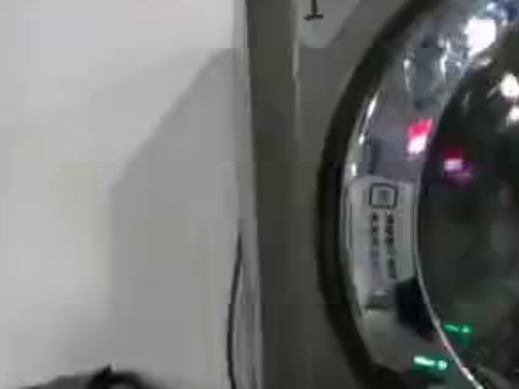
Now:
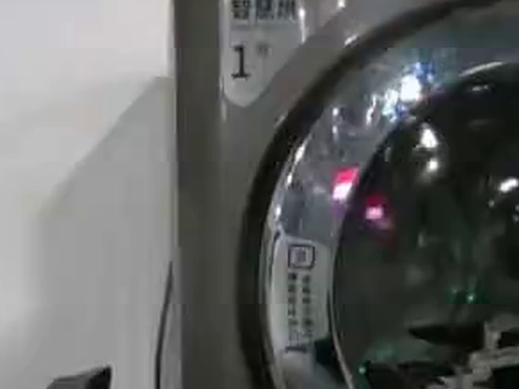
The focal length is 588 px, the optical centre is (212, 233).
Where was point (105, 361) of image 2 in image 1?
[178, 332]
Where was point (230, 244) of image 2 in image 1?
[307, 190]
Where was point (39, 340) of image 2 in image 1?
[114, 312]
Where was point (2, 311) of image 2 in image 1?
[77, 285]
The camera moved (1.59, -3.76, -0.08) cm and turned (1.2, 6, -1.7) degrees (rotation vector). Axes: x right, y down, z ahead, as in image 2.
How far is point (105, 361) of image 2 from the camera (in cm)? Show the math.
Same point in image 1: (178, 332)
Lens distortion: small
Without the rotation = (178, 332) rotated by (-1.2, -6, 1.7) degrees = (112, 344)
Parallax in y = 344 − 361 = -17 px
Pixels from centre = 344 − 233 = 111 px
Depth = (focal length × move down − pixels from centre × move ahead) / parallax = (588 × (-3.76) − 111 × (-0.08)) / (-17) = (-2210.88 − (-8.88)) / (-17) = -2202 / (-17) = 129.5 cm
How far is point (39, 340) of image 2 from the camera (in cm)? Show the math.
Same point in image 1: (114, 312)
Lens distortion: small
Without the rotation = (114, 312) rotated by (-1.2, -6, 1.7) degrees = (46, 323)
Parallax in y = 323 − 340 = -17 px
Pixels from centre = 323 − 233 = 90 px
Depth = (focal length × move down − pixels from centre × move ahead) / parallax = (588 × (-3.76) − 90 × (-0.08)) / (-17) = (-2210.88 − (-7.2)) / (-17) = -2203.68 / (-17) = 129.6 cm
